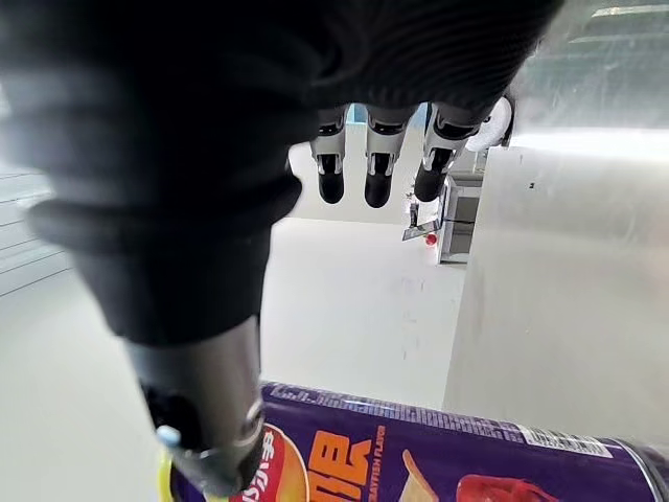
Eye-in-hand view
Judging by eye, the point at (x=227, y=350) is 63 millimeters from the camera.
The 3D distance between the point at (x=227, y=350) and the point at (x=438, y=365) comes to 984 millimeters.
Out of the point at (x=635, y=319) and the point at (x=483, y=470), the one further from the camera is the point at (x=635, y=319).
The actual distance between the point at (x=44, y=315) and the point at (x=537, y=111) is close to 1929 millimeters.
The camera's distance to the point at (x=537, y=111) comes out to 274 millimeters.
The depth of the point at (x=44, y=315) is 1448 millimeters.
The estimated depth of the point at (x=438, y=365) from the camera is 936 millimeters.
